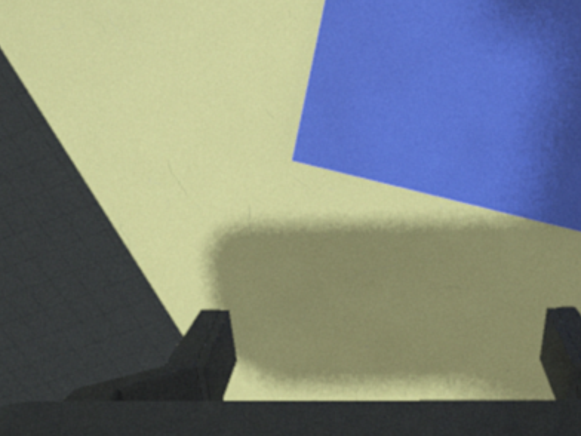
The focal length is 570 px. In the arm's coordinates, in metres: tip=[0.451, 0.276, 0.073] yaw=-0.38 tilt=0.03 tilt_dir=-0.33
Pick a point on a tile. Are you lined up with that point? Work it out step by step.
Tile: pixel (507, 39)
Going straight down, the gripper lands at: (383, 266)
Offset right in the picture: about 0.034 m
Offset up in the picture: about 0.071 m
Picture right, in the arm's axes = (cos(yaw), sin(yaw)) = (cos(-0.38), sin(-0.38)) = (0.929, -0.371)
Picture up, in the arm's axes = (-sin(yaw), cos(yaw)) = (0.371, 0.929)
Move = offset right * picture right + offset up * picture up = 0.034 * (0.929, -0.371) + 0.071 * (0.371, 0.929) = (0.058, 0.053) m
Goal = tip + move = (0.451, 0.276) + (0.058, 0.053) = (0.509, 0.329) m
Distance to move = sqrt(0.058^2 + 0.053^2) = 0.079 m
Lined up (within 0.02 m)? 0.079 >= 0.02, so no
